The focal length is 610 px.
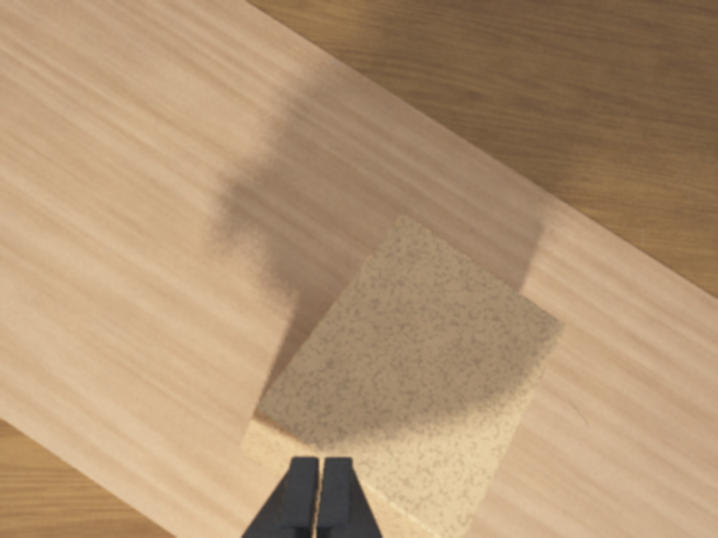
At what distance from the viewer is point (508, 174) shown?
0.329m

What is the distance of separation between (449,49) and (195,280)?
21.1 cm

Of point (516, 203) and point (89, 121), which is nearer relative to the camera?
point (89, 121)

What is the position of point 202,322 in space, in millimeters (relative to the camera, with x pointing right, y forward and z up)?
(-64, 252, -22)

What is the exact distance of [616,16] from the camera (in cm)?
42.1

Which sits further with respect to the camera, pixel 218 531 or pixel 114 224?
pixel 114 224

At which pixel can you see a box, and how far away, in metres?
(411,384), 0.190 metres

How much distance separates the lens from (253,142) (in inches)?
11.74

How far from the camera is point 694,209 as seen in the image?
0.356 meters

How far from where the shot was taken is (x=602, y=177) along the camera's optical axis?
1.145ft

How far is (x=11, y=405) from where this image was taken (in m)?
0.222

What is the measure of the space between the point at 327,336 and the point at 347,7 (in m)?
0.244

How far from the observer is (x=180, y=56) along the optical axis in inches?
12.23

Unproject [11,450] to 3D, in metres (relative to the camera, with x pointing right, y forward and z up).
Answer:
(-0.123, 0.218, -0.065)

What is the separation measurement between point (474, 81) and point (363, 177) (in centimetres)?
10.6

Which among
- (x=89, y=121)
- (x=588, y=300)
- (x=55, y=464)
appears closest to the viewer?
(x=55, y=464)

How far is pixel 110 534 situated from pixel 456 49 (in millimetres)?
308

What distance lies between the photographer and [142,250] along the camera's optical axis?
260 mm
